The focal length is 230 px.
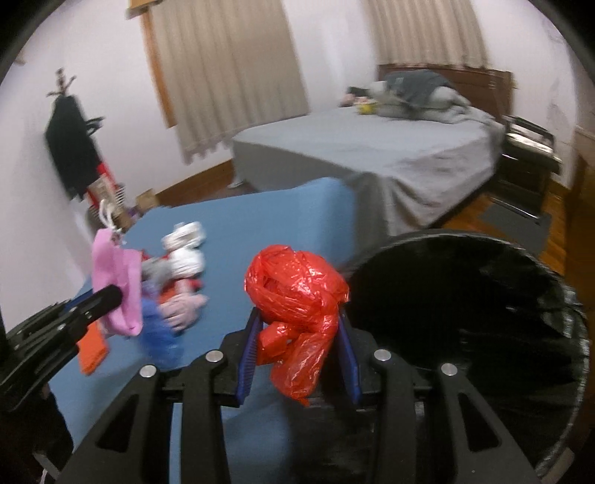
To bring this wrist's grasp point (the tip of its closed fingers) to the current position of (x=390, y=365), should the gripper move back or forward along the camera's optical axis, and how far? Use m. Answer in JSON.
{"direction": "back", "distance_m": 0.061}

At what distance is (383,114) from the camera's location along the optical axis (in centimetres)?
154.6

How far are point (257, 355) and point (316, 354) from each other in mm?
27

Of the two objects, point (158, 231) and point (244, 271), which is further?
point (158, 231)

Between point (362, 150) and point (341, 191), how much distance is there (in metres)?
0.390

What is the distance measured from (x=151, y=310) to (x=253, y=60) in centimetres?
273.2

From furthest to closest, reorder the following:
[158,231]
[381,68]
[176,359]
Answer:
[381,68] → [158,231] → [176,359]

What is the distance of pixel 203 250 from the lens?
36.7 centimetres

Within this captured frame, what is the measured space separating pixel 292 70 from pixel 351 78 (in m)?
1.011

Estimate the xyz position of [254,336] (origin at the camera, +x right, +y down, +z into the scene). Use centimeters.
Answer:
(-1.8, 3.5, 9.2)

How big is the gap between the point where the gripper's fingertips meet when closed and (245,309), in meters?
0.142

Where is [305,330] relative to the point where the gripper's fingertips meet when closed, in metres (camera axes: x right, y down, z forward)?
(0.002, -0.005, -0.040)

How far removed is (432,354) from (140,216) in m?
2.641

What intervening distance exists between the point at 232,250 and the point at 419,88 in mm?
1608

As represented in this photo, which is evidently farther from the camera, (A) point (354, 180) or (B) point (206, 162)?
(B) point (206, 162)

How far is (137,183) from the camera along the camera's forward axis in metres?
1.942

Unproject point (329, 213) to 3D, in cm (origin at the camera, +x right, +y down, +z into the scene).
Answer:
(5.5, -7.1, 40.2)

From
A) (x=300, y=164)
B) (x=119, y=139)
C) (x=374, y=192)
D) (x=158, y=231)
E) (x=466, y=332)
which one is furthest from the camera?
(x=119, y=139)

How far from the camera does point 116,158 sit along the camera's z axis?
1.663 metres

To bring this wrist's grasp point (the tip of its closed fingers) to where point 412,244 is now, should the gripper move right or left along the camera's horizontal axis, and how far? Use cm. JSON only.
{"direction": "right", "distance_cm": 14.5}

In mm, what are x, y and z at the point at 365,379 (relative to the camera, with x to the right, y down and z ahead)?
(22, 42, 65)

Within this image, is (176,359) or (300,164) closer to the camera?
(176,359)

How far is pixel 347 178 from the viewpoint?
0.748 m

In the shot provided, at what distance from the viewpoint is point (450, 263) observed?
25.9 cm

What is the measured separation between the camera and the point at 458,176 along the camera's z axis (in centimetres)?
89.6

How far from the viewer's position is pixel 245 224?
1.327 feet

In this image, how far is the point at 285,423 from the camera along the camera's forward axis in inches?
5.88
